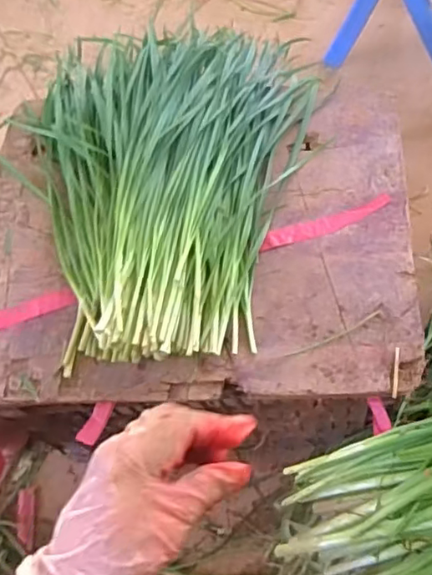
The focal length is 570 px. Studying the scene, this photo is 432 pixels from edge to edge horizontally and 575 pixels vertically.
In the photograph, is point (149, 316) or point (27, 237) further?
point (27, 237)

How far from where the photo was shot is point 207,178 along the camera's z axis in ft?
1.946

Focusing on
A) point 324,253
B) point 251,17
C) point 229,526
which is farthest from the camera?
point 251,17

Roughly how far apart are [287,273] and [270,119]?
0.207 metres

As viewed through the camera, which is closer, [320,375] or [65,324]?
[320,375]

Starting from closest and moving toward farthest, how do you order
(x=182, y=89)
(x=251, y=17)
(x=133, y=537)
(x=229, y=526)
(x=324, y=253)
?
1. (x=133, y=537)
2. (x=324, y=253)
3. (x=182, y=89)
4. (x=229, y=526)
5. (x=251, y=17)

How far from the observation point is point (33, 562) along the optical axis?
345 millimetres

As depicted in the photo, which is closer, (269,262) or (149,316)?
(149,316)

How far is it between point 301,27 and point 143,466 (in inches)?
42.98

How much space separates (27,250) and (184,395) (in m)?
0.247

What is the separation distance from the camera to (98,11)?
4.274ft

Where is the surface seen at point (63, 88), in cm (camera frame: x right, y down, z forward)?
(-19.4, -26.2, 75.8)

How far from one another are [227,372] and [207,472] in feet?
0.597

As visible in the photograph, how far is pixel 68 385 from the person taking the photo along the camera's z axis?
0.568 metres

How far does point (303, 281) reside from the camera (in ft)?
1.877

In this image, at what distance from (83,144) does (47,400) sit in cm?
28.5

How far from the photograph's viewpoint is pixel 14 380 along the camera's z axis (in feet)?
1.915

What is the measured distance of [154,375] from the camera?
55.6 centimetres

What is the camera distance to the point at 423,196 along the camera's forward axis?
0.918 metres

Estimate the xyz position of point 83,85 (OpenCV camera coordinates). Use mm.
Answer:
(-166, -261, 742)

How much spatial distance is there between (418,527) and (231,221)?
0.368 meters

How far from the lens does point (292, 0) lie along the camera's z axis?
1.223 m

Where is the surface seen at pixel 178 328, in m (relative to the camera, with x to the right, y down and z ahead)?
(-0.031, 0.036, 0.524)
